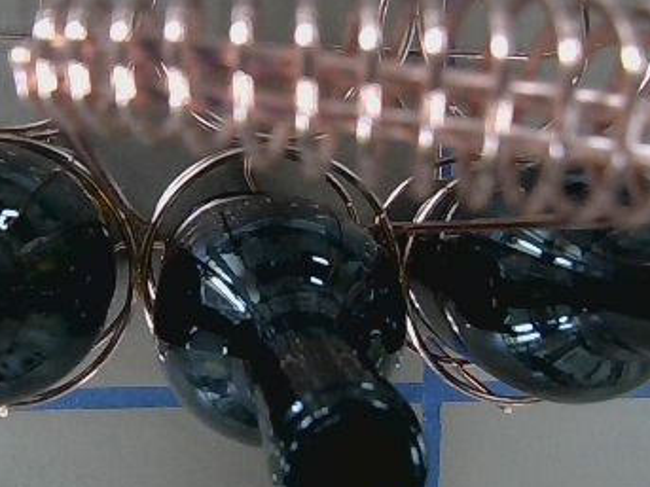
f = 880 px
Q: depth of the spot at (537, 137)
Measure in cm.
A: Looks like 10.4 centimeters.
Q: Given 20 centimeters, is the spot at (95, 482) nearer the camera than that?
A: no
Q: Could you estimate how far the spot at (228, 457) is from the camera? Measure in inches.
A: 16.0 inches from the camera.
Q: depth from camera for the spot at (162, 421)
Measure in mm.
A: Close to 400 millimeters.
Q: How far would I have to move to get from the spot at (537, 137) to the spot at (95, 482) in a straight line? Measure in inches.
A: Straight line: 13.5 inches.
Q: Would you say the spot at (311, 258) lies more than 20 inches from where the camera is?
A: no
